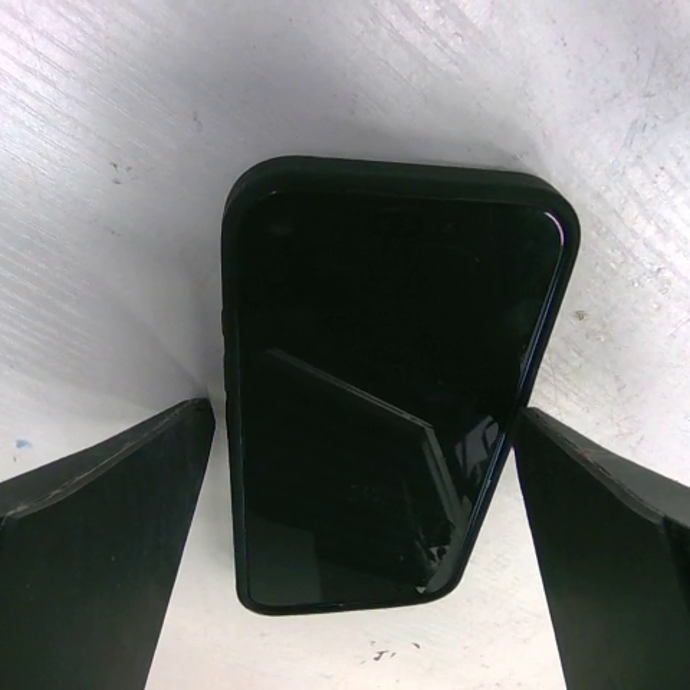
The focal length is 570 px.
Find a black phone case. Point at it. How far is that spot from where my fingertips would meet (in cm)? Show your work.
Where the fingertips would meet: pixel (360, 416), depth ≈ 14.9 cm
Black phone case: pixel (390, 388), depth ≈ 13.9 cm
Ahead = object depth − fingertip depth = 13.9 − 14.9 = -1.0 cm
Right of the fingertips ≈ 0.8 cm
Down from the fingertips ≈ -0.8 cm
Distance = √(ahead² + right² + down²) = √((-1.0)² + 0.8² + (-0.8)²) = 1.5 cm
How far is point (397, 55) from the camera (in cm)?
10.8
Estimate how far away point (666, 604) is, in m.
0.071
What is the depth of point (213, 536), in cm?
18.4
